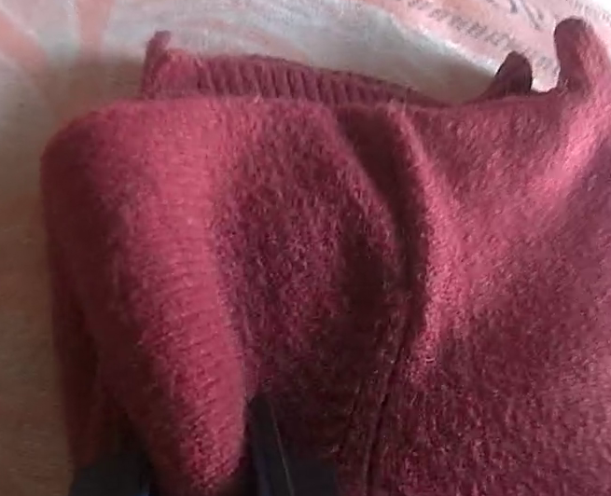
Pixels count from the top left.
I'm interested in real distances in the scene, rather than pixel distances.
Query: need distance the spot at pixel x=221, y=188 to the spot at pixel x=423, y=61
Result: 17 centimeters
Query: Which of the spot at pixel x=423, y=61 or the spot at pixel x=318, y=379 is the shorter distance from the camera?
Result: the spot at pixel x=318, y=379
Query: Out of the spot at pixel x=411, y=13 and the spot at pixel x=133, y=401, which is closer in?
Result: the spot at pixel x=133, y=401
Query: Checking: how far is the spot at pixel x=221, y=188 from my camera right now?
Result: 13 centimeters
